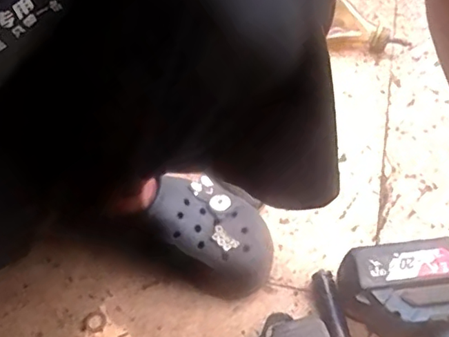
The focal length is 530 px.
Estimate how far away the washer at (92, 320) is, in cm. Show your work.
Opposite edges: (82, 321), (106, 321)
Actual span ≈ 2.5 cm
Apparent span = 106 - 82 = 24 px
Distance = focal length · actual span / apparent span = 530 · 2.5 / 24 = 55.2 cm
